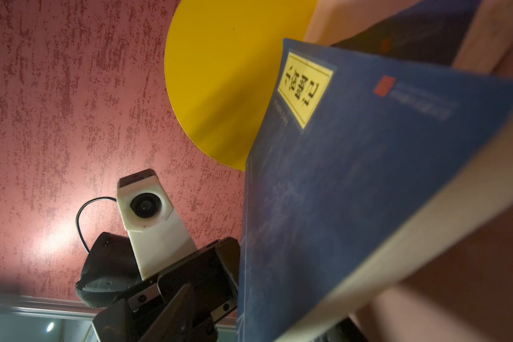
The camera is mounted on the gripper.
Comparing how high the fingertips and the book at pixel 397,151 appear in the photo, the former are lower.
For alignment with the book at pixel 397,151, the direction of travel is right.
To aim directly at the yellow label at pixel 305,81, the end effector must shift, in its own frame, up.
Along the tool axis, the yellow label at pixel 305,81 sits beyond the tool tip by 7.1 cm.
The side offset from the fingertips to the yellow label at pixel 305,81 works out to 3.5 cm right.
